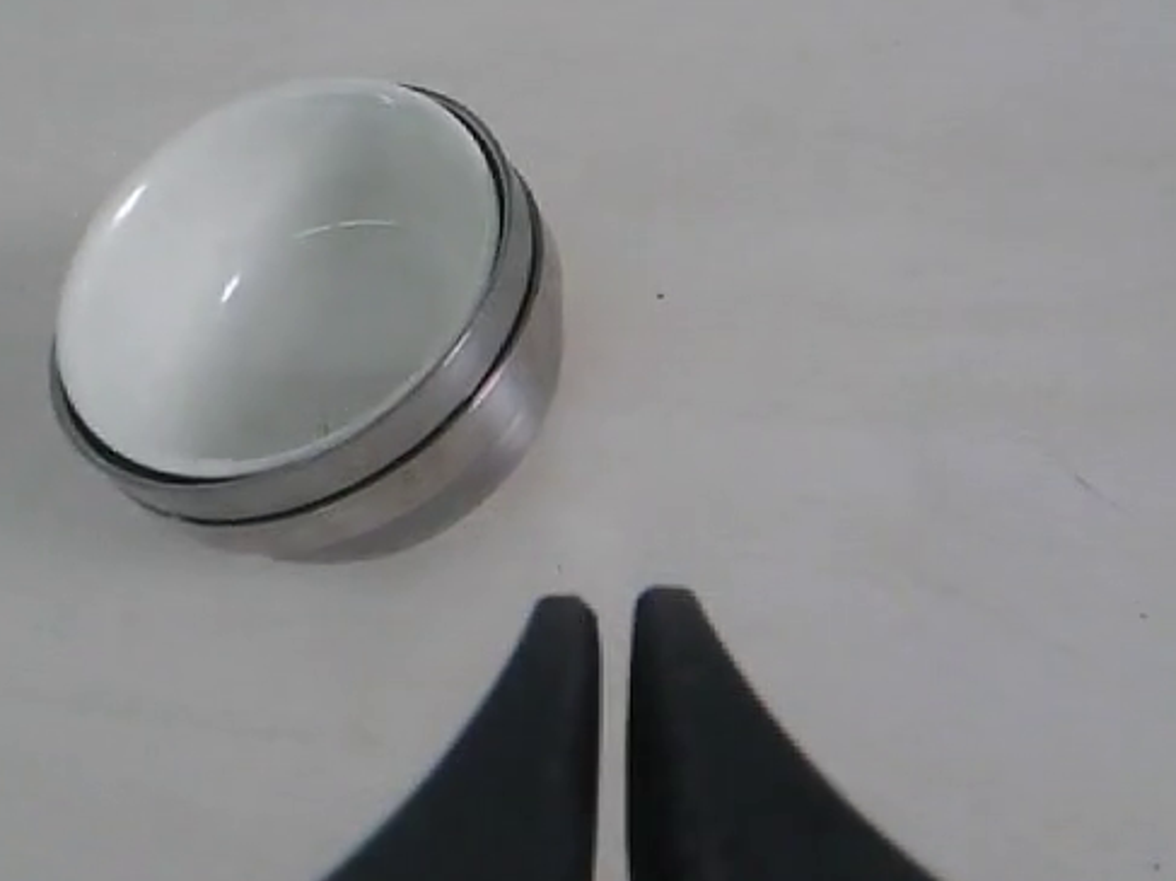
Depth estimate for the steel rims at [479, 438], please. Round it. From where the picture was taken, the steel rims at [479, 438] is about 31 centimetres away.
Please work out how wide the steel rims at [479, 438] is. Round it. Width-wise, the steel rims at [479, 438] comes in at 14 centimetres.
